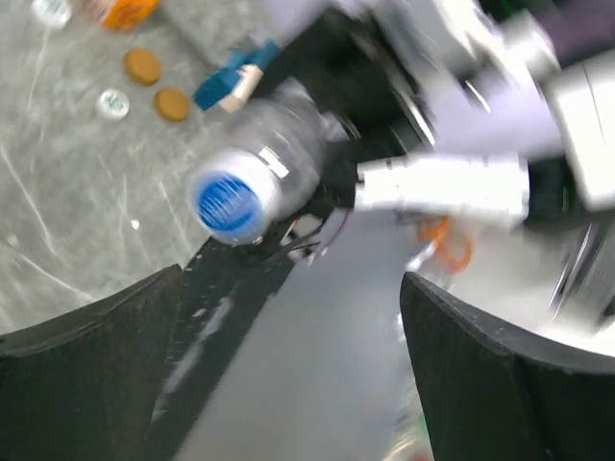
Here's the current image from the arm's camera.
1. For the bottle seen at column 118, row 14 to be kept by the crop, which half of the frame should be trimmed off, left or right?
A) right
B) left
A) right
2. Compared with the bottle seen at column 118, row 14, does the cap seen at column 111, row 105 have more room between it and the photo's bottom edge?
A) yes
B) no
B) no
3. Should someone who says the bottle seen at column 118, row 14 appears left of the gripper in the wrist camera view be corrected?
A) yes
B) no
B) no
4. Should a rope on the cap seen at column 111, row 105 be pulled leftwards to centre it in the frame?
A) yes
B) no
B) no
